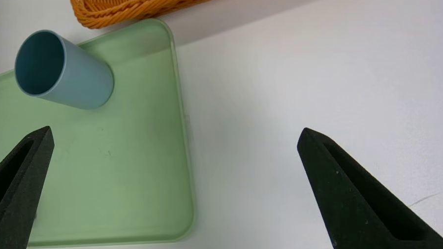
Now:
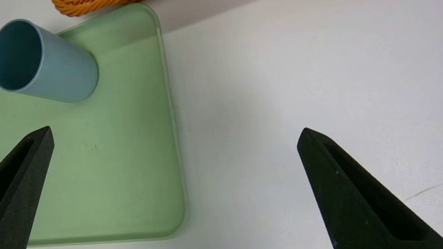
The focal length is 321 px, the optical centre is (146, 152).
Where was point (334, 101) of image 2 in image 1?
[338, 112]
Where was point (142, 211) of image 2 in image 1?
[152, 215]
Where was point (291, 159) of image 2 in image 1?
[294, 163]
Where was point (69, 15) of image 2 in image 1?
[90, 27]
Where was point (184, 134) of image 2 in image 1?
[194, 141]
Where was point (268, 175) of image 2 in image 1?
[274, 181]
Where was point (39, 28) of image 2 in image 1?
[62, 38]
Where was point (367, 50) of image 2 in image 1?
[369, 65]
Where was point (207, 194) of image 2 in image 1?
[215, 199]
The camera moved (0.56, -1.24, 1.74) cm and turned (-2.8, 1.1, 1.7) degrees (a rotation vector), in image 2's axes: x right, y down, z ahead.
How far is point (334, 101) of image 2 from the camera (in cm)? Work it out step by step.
Match in image 1: (338, 112)
Lens distortion: small
Corrected for the turn = (338, 112) rotated by (2.8, -1.1, -1.7) degrees = (330, 91)
Disparity in y = 91 - 101 = -10 px
Pixels from centre = 91 - 152 = -61 px
Depth = (focal length * move down - pixels from centre * move ahead) / disparity = (321 * (-1.24) - (-61) * 1.74) / (-10) = (-398.04 - (-106.14)) / (-10) = -291.9 / (-10) = 29.2 cm
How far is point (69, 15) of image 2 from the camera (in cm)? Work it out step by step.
Match in image 1: (90, 27)
Lens distortion: small
Corrected for the turn = (90, 27) rotated by (2.8, -1.1, -1.7) degrees = (78, 10)
Disparity in x = 78 - 69 = 9 px, too small to triangulate
Depth by eye ~ 31.5 cm
